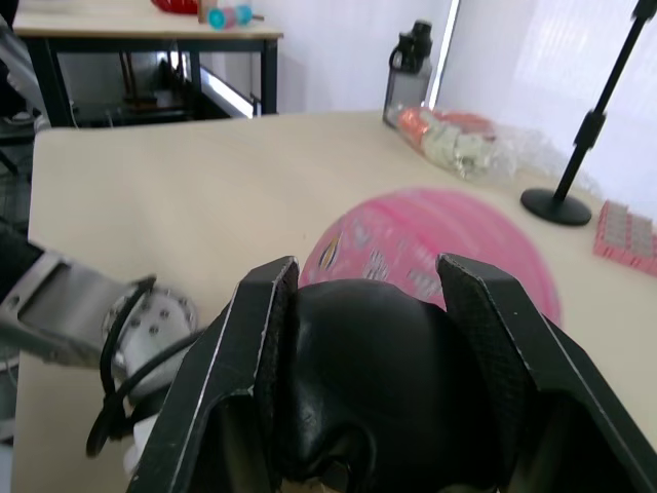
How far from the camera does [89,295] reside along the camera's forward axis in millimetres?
262

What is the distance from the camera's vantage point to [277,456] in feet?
0.21

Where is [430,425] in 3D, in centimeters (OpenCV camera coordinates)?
(1.6, 2.9, 6.3)

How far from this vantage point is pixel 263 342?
6.4 centimetres

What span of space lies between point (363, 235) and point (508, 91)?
0.80 metres

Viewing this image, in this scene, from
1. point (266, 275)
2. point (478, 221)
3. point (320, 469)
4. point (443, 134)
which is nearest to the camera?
point (320, 469)

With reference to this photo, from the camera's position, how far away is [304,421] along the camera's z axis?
2.50 inches

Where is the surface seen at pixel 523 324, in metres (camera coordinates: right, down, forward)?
(0.031, 0.013, 0.064)

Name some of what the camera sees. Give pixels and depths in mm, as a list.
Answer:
- black T-handle [375,381]: 66 mm

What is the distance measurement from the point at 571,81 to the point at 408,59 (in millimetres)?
313

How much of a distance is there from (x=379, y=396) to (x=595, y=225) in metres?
0.66

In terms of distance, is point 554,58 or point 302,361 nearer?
point 302,361

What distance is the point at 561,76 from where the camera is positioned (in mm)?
769

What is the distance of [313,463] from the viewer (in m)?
0.06

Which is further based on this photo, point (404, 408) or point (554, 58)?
point (554, 58)

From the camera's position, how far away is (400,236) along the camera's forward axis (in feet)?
0.77

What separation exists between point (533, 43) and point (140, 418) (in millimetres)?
930

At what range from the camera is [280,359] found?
0.07 meters
